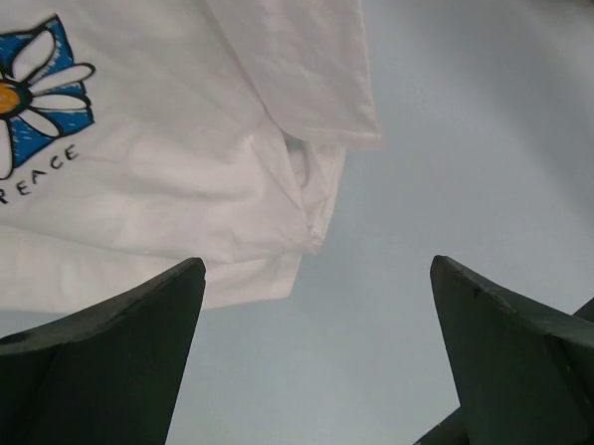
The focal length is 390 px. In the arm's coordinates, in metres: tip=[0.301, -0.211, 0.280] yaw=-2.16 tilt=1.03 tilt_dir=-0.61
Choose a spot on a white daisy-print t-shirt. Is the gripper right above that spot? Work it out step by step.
White daisy-print t-shirt: pixel (182, 116)
Spot straight below the gripper: (314, 272)
Error right in the image ≈ -0.091 m
Error up in the image ≈ 0.103 m
Image right, in the arm's axes = (cos(yaw), sin(yaw)) = (cos(-2.16), sin(-2.16)) = (-0.556, -0.831)
Image up, in the arm's axes = (-sin(yaw), cos(yaw)) = (0.831, -0.556)
Move = error right × image right + error up × image up = -0.091 × (-0.556, -0.831) + 0.103 × (0.831, -0.556) = (0.136, 0.018) m
Goal = tip + move = (0.301, -0.211) + (0.136, 0.018) = (0.437, -0.193) m
Distance to move = √(0.136² + 0.018²) = 0.137 m
Lined up (within 0.02 m)? 0.137 ≥ 0.02, so no
